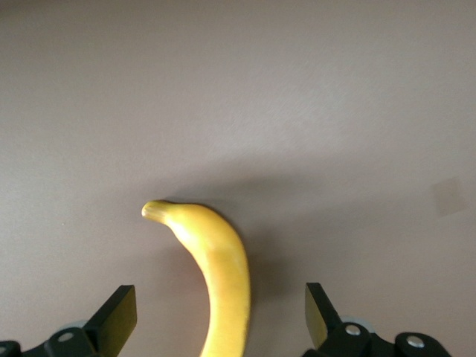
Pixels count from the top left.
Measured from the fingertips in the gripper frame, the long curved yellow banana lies 1.6 centimeters left, 1.3 centimeters up and 6.8 centimeters forward.
